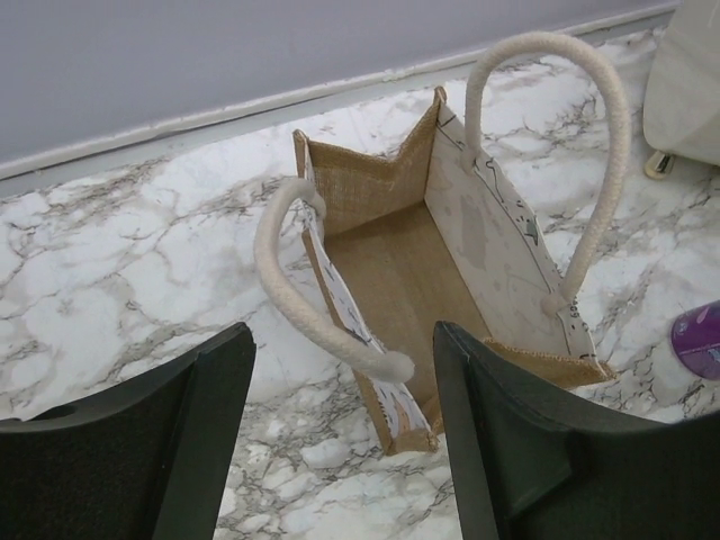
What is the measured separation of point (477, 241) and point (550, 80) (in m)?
0.28

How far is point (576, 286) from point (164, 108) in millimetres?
442

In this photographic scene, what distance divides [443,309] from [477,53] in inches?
12.83

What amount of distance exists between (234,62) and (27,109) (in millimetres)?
202

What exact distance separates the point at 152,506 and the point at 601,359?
413mm

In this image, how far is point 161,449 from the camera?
0.08 meters

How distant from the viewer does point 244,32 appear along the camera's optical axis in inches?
16.64

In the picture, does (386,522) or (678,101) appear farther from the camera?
(678,101)

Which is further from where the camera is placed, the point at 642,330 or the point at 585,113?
the point at 585,113

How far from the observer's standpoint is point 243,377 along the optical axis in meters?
0.14

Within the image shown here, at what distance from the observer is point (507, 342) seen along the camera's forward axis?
1.197ft

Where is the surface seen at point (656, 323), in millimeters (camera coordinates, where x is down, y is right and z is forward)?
(45, 277, 414)

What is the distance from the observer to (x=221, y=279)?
419mm

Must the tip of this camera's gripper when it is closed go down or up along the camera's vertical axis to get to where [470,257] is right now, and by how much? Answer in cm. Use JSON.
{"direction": "up", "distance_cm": 3.5}

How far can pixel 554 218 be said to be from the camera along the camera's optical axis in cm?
44.9

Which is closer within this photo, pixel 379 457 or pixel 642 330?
pixel 379 457

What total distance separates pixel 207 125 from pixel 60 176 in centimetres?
16.0

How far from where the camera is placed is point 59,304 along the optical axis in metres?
0.41

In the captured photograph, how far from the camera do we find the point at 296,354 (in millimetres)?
396

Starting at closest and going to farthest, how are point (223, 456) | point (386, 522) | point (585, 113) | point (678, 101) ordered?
point (223, 456) < point (386, 522) < point (678, 101) < point (585, 113)

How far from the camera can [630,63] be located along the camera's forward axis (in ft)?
1.71

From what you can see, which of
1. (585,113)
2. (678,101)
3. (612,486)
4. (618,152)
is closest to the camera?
(612,486)

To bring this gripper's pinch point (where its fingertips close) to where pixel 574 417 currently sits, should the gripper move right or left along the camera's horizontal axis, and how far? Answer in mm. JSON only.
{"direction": "right", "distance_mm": 40}

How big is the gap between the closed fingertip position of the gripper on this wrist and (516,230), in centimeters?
18.3

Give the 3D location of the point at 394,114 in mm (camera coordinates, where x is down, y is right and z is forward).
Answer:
(-180, 34, 490)

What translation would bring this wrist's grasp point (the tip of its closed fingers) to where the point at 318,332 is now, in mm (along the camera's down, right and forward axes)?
(2, -9, 12)

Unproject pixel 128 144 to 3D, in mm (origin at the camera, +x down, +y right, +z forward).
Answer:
(-141, -253, 469)
